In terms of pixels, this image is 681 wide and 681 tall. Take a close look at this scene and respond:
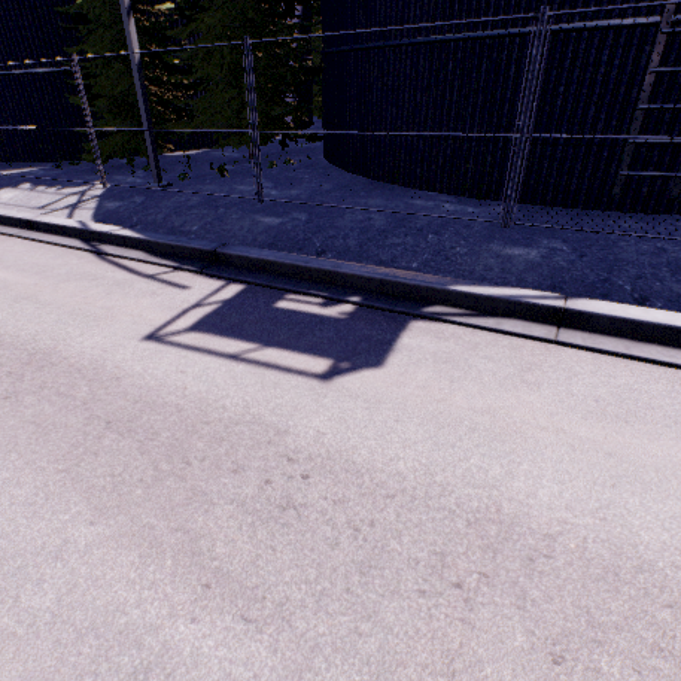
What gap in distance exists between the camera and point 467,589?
2.90 m

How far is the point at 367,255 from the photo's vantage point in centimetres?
826

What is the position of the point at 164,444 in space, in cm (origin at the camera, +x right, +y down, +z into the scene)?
(-152, 90, 393)

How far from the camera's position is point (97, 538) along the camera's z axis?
10.1 feet

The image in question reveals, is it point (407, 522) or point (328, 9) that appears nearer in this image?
point (407, 522)

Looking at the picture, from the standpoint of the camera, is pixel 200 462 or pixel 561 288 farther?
pixel 561 288

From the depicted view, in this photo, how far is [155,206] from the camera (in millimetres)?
11037

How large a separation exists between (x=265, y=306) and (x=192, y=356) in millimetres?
1464

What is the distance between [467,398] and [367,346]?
1.30m

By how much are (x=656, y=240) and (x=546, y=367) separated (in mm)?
4527

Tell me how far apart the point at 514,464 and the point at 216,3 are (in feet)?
49.7

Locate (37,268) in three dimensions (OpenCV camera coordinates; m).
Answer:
(-5.17, -1.21, 7.65)

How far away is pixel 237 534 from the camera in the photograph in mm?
3172

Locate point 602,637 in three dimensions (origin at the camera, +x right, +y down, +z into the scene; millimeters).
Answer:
(1399, 1609, 2698)

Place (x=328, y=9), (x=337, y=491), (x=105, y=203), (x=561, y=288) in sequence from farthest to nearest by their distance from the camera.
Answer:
(x=328, y=9)
(x=105, y=203)
(x=561, y=288)
(x=337, y=491)

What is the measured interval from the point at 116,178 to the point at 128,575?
550 inches

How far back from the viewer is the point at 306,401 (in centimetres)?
450

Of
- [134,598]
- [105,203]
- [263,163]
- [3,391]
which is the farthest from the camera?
[263,163]

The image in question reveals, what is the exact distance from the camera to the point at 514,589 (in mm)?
2918

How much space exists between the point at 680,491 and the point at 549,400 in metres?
1.19

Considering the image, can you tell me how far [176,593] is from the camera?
2.78m

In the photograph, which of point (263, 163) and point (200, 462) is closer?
point (200, 462)

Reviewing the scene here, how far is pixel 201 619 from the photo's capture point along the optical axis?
2653 mm
